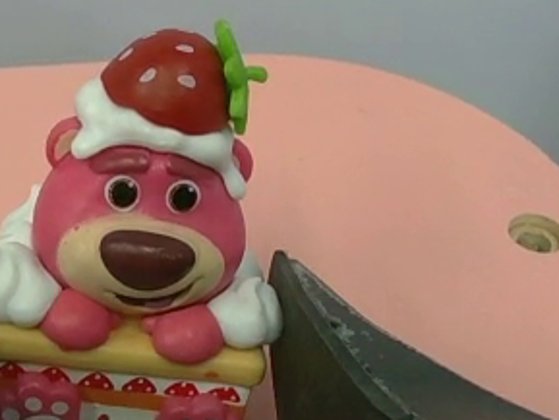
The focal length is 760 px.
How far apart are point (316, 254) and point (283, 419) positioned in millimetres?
81

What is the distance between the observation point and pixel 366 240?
0.195m

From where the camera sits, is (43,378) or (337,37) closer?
(43,378)

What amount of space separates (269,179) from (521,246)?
6.5 centimetres

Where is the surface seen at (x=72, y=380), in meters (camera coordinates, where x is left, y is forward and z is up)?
(0.035, 0.125, -0.029)

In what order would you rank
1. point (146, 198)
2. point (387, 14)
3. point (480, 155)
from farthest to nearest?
point (387, 14) > point (480, 155) > point (146, 198)

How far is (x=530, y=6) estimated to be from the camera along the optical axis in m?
0.535

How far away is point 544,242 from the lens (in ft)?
0.645

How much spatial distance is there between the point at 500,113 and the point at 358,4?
0.152 meters

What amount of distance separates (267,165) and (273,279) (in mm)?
85

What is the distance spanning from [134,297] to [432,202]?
0.354 ft

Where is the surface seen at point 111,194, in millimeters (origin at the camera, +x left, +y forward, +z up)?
(27, 117, 2)

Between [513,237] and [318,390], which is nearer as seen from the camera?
[318,390]

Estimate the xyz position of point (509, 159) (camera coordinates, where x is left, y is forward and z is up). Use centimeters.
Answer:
(-6.2, 21.9, 1.4)

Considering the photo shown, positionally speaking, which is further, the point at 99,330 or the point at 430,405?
the point at 99,330

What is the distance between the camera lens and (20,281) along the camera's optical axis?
11.9cm

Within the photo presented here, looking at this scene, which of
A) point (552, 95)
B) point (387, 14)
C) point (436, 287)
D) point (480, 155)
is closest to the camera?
point (436, 287)

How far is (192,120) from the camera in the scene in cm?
11.8

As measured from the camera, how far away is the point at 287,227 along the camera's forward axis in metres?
0.197

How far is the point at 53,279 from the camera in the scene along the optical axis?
122 millimetres

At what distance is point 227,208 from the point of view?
0.126 metres

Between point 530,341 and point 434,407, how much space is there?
0.319ft

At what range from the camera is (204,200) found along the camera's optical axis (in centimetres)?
12.1
